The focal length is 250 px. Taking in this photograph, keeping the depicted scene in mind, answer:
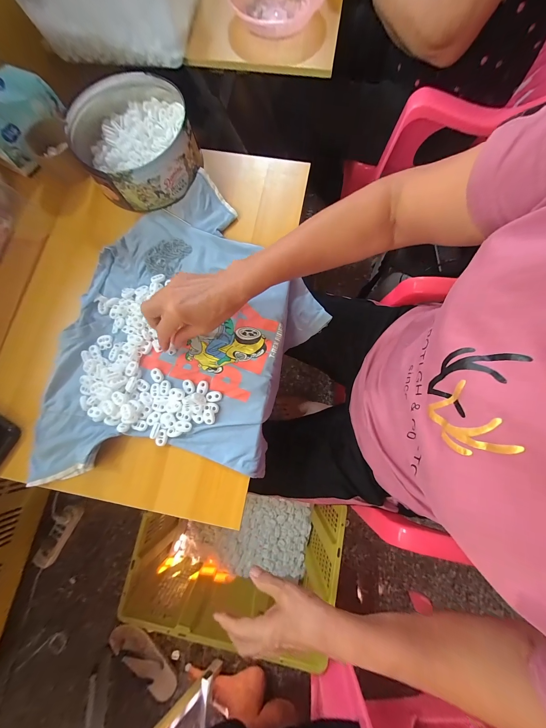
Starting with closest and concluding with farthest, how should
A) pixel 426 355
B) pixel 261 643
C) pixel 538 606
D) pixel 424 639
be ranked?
pixel 538 606
pixel 426 355
pixel 424 639
pixel 261 643

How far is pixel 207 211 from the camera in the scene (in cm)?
42.2

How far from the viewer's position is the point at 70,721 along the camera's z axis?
76.6 centimetres

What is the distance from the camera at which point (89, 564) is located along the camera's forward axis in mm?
796

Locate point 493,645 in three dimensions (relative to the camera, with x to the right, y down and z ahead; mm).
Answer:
(236, 301, 267)

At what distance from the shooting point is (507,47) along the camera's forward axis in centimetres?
46.1

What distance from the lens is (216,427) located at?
0.355 metres

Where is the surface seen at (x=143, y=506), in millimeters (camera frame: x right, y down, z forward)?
(-174, 191, 334)

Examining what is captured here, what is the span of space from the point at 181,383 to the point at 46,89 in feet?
1.810

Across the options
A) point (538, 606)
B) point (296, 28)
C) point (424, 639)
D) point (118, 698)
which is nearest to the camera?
point (538, 606)

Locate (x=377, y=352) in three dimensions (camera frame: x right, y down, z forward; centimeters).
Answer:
(17.5, -1.9, 41.8)

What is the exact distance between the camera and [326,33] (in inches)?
19.24

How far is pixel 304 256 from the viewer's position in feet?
1.024

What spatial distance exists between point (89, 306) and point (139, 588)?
0.714 m

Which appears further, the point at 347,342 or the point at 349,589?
the point at 349,589

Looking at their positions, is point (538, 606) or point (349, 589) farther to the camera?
point (349, 589)

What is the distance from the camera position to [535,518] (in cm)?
14.8

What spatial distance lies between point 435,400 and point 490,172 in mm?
193

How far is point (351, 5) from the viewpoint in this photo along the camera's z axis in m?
0.520

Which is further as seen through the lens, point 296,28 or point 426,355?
point 296,28

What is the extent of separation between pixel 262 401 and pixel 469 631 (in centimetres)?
34.9

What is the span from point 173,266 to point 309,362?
12.05 inches

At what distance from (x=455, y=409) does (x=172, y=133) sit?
21.94 inches
